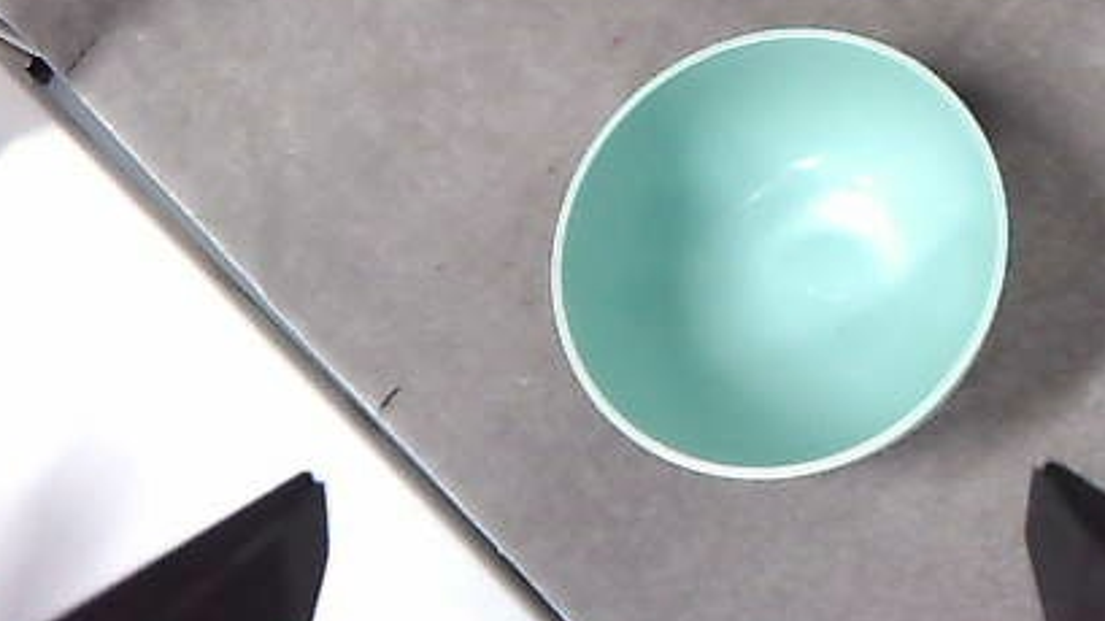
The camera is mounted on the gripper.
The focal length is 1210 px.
### The teal bowl near (779, 238) — how wide is it in reality, in meters? Answer in JSON.
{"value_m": 0.117}

